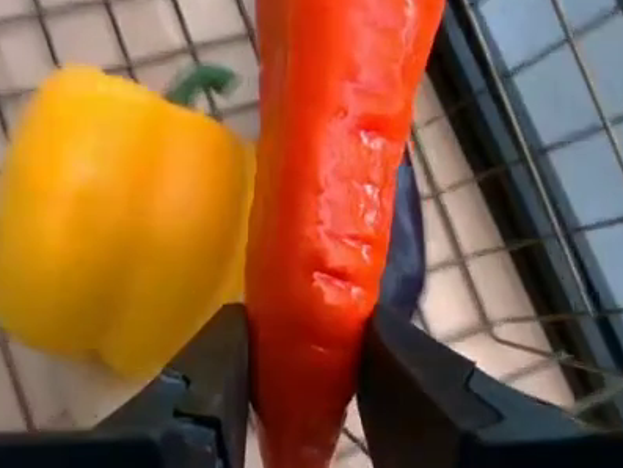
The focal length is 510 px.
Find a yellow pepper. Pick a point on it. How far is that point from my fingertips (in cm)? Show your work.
Where the fingertips would meet: pixel (295, 337), depth ≈ 10.9 cm
Yellow pepper: pixel (116, 239), depth ≈ 11.6 cm
Ahead = object depth − fingertip depth = 11.6 − 10.9 = 0.7 cm
Right of the fingertips ≈ -4.0 cm
Down from the fingertips ≈ -2.1 cm
Total distance = √(ahead² + right² + down²) = √(0.7² + (-4.0)² + (-2.1)²) = 4.6 cm
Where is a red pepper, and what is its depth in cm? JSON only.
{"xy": [347, 14], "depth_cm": 8.5}
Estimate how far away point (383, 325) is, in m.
0.091
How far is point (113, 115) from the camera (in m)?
0.119
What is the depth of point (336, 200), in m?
0.087
